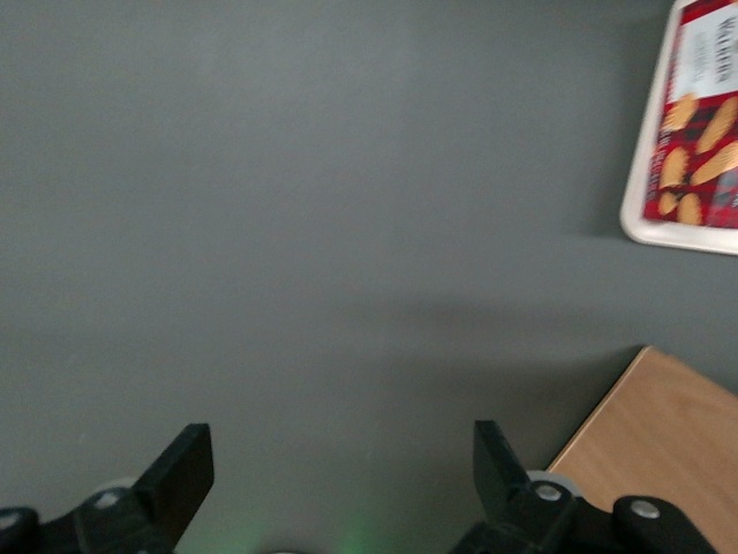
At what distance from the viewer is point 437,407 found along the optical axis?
0.561 m

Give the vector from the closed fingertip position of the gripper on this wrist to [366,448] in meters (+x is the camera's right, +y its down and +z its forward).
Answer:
(0.004, 0.161, 0.414)

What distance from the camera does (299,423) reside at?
57.0cm

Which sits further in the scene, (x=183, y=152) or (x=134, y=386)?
(x=134, y=386)

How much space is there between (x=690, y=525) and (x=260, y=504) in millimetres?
609

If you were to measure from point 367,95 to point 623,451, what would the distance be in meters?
0.471

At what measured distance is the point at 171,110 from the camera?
0.480 meters

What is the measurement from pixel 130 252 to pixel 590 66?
54.8 centimetres

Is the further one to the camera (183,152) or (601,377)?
(601,377)

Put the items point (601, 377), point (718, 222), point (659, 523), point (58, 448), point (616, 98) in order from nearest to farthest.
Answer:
point (659, 523), point (718, 222), point (616, 98), point (601, 377), point (58, 448)

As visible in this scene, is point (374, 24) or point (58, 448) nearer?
point (374, 24)

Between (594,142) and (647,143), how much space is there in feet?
0.183

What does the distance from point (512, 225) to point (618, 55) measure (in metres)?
0.203

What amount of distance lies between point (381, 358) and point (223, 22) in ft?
1.332

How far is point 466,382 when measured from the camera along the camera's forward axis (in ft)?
1.811

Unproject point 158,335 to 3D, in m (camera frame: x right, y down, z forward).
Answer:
(-0.261, 0.064, 0.544)

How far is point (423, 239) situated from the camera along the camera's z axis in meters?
0.510

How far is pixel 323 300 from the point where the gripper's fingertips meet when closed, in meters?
0.371

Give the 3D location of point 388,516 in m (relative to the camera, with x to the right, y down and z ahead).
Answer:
(0.021, 0.315, 0.602)

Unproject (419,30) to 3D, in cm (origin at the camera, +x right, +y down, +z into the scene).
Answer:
(4.8, -26.0, 45.9)

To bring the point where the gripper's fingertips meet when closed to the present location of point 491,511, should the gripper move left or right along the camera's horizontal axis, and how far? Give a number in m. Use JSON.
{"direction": "right", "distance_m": 0.046}

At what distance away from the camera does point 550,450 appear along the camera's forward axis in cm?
57.3

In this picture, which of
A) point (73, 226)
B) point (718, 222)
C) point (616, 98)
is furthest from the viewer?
point (73, 226)

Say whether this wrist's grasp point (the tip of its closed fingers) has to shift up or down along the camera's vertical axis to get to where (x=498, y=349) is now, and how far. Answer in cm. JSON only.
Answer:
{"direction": "down", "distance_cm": 2.7}

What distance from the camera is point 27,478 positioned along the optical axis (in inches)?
23.43

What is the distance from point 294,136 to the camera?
0.485 metres

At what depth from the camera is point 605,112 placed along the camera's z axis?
0.476m
